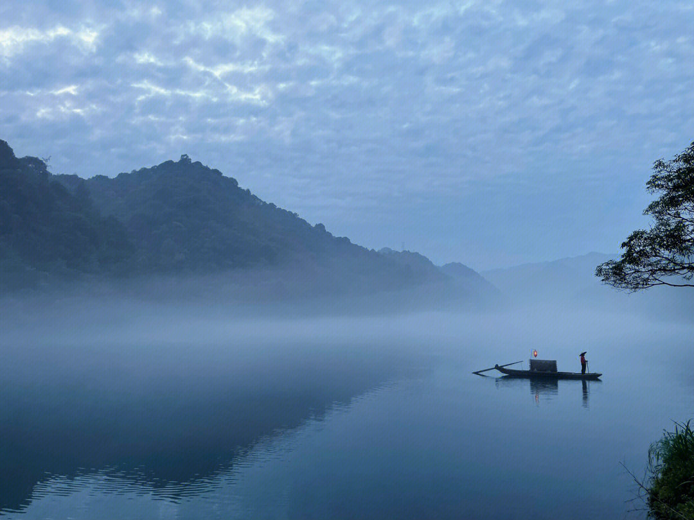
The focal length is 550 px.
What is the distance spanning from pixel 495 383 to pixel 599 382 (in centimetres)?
1180

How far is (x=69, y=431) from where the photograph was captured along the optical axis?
129ft

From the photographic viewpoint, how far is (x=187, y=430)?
3928 cm

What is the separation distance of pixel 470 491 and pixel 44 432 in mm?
30708

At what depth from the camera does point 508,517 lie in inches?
885

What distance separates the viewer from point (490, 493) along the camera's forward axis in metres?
25.4

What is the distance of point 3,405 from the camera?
49.6 m

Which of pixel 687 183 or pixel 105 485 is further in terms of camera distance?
pixel 105 485

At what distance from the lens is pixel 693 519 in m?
15.3

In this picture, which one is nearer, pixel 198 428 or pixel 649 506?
pixel 649 506

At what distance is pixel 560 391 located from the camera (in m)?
54.3

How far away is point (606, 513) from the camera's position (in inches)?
885

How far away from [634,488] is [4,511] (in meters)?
28.1

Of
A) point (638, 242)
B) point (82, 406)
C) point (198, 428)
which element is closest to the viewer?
point (638, 242)

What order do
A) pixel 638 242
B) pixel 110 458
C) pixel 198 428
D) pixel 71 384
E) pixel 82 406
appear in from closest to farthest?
pixel 638 242
pixel 110 458
pixel 198 428
pixel 82 406
pixel 71 384

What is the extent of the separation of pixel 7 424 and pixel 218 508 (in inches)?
1061

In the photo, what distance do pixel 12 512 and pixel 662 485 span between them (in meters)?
26.2

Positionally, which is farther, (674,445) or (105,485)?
(105,485)

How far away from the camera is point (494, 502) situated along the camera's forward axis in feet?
79.5

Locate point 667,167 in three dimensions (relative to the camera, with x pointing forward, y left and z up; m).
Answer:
(23.30, -13.66, 3.96)

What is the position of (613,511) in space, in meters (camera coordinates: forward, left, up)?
(22.62, -11.03, -10.44)

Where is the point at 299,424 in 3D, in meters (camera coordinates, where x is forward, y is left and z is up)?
(41.00, 3.54, -12.37)

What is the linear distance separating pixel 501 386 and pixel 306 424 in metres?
26.5
